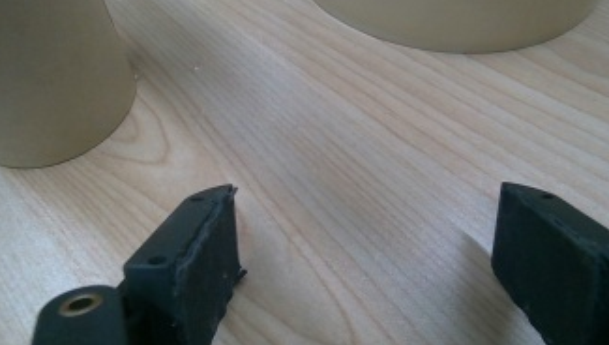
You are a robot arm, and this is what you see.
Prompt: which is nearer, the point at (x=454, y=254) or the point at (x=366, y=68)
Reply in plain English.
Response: The point at (x=454, y=254) is closest.

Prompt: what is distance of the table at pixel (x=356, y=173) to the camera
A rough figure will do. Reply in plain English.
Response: 12 centimetres or so.

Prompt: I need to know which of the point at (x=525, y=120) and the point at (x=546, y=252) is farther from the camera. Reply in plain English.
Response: The point at (x=525, y=120) lies farther out.

